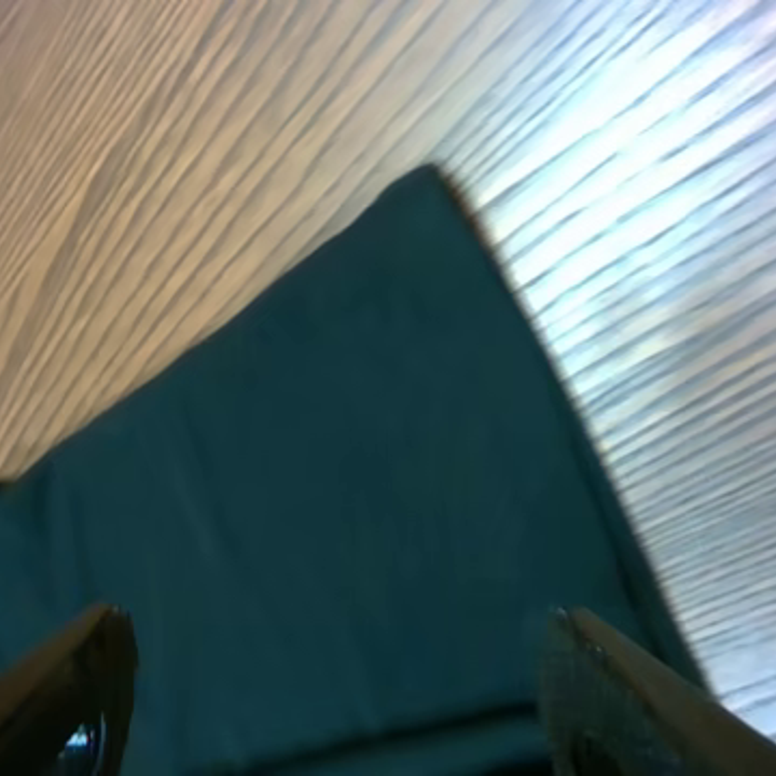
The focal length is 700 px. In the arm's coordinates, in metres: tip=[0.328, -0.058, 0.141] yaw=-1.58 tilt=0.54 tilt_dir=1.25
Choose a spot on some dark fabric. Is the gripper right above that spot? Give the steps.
Dark fabric: at (333, 507)
Spot straight below the gripper: (574, 386)
Offset right in the picture ≈ -0.087 m
Offset up in the picture ≈ -0.063 m
Picture right, in the arm's axes = (cos(yaw), sin(yaw)) = (cos(-1.58), sin(-1.58)) = (-0.009, -1.000)
Picture up, in the arm's axes = (-sin(yaw), cos(yaw)) = (1.000, -0.009)
Move = offset right × picture right + offset up × picture up = -0.087 × (-0.009, -1.000) + (-0.063) × (1.000, -0.009) = (-0.062, 0.088) m
Target = tip + move = (0.328, -0.058) + (-0.062, 0.088) = (0.266, 0.030) m
Length of the move = √((-0.062)² + 0.088²) = 0.108 m
Lined up (within 0.02 m)? 0.108 ≥ 0.02, so no
